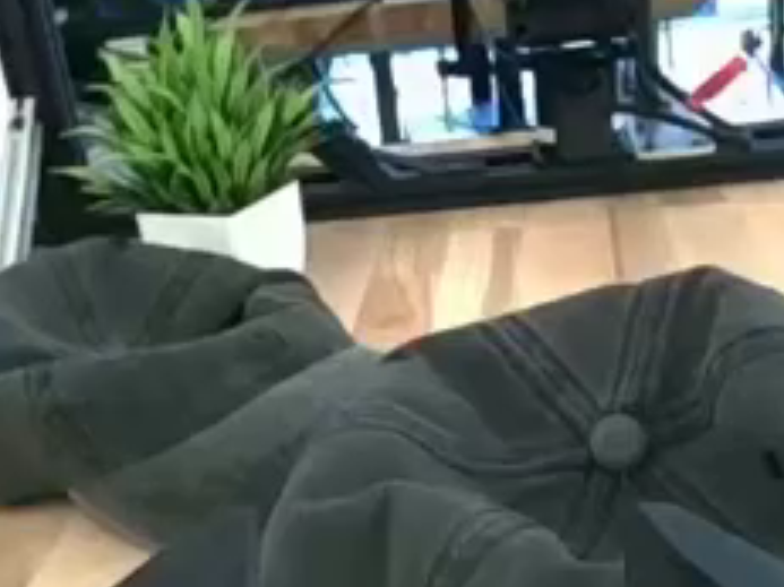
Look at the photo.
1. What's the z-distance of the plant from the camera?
56 centimeters
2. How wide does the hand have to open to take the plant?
10 centimeters
